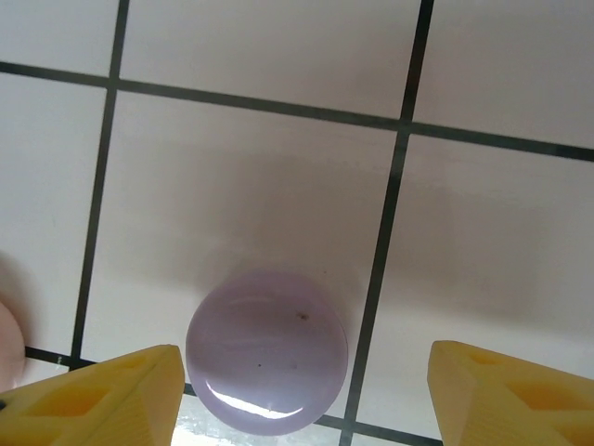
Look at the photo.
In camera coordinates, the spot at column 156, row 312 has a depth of 12.7 cm.
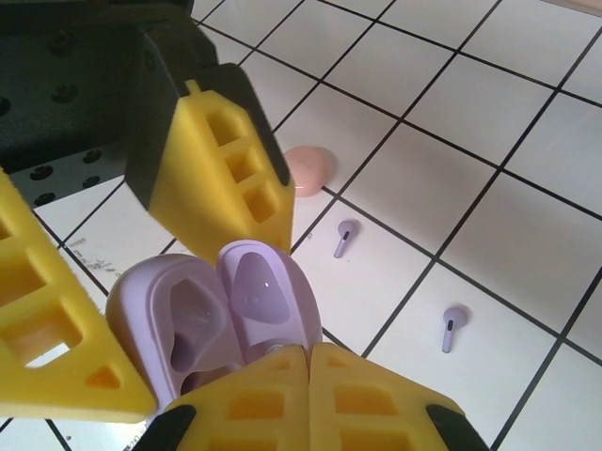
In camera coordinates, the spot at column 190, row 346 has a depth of 8.1 cm.
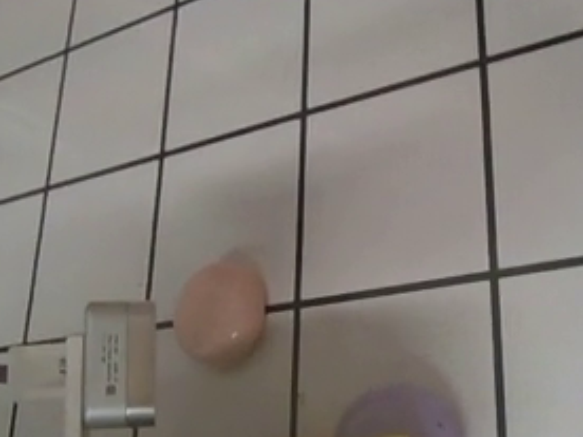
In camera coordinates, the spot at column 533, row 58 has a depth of 35.6 cm.
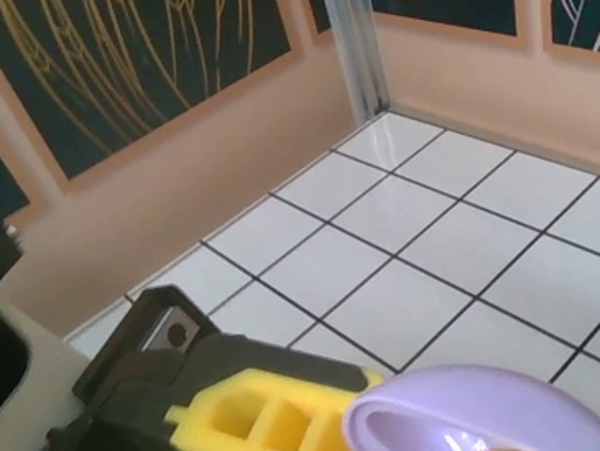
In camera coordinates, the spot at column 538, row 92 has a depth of 68.1 cm.
